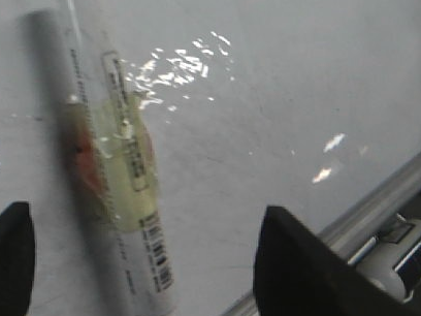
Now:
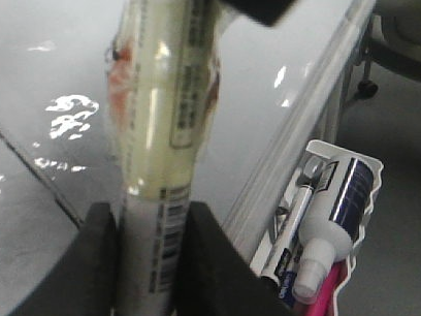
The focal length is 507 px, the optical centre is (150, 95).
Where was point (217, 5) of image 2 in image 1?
moved
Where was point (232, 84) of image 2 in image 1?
[390, 120]
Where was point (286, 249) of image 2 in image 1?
hidden
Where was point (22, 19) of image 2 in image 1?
out of view
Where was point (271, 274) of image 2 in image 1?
hidden
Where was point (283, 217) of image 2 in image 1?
hidden
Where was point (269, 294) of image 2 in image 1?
on the gripper
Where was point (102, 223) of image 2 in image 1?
on the gripper
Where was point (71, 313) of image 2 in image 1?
on the gripper
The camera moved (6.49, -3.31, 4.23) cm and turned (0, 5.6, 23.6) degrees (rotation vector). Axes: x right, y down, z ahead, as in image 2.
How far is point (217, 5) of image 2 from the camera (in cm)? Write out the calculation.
In image 1: it moved, so can't triangulate
Estimated depth ≈ 9.8 cm
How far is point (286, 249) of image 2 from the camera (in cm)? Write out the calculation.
In image 1: hidden, so can't triangulate
Estimated depth ≈ 41.5 cm
